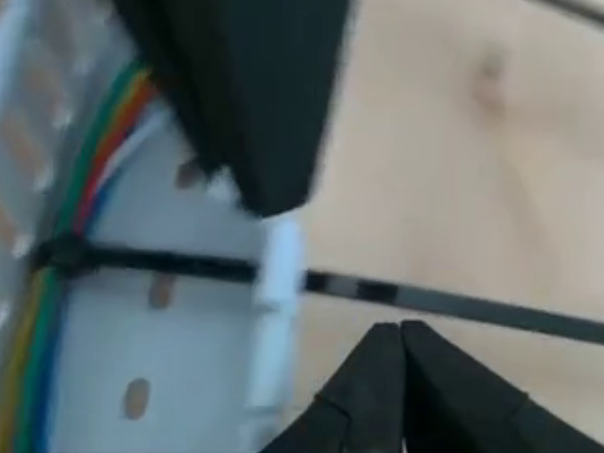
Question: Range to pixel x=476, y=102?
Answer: 16.3 centimetres

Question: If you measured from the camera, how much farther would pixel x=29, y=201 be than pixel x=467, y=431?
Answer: 6.2 centimetres

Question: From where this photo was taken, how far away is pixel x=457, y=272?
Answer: 14.2 centimetres

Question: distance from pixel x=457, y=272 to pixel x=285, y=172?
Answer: 6.2 centimetres

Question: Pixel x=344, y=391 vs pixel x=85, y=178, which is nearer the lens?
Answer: pixel x=344, y=391

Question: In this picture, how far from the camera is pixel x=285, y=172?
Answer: 9.8 centimetres

